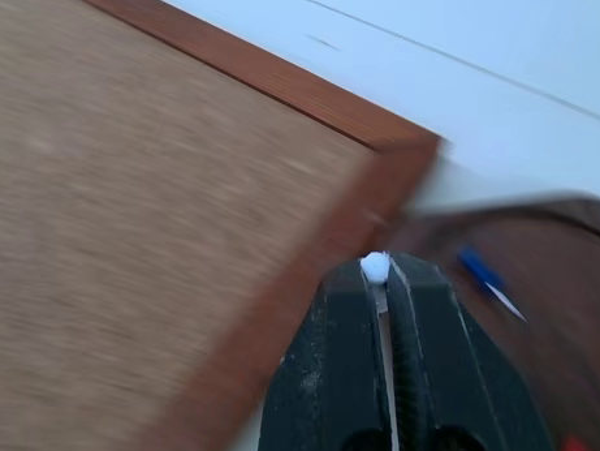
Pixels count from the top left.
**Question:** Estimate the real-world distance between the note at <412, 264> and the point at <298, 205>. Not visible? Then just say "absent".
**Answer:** absent

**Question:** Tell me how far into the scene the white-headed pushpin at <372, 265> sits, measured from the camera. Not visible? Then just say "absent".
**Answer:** ~95mm

